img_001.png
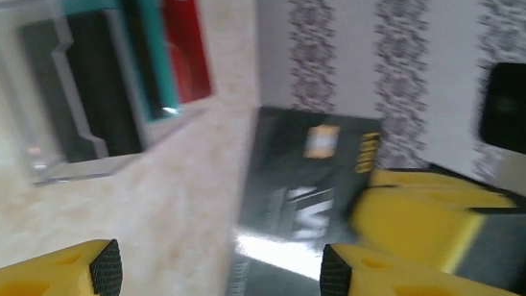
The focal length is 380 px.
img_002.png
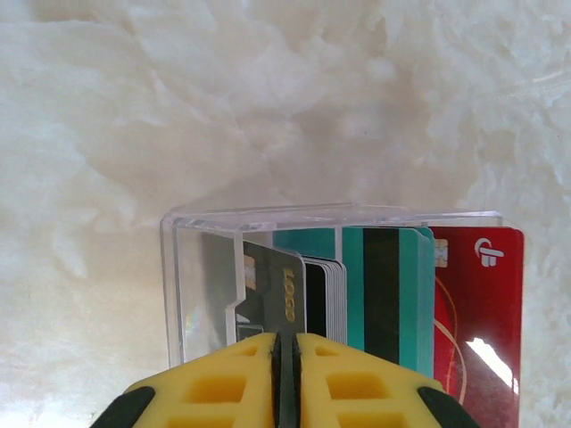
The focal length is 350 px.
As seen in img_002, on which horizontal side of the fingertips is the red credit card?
right
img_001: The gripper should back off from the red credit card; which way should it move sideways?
right
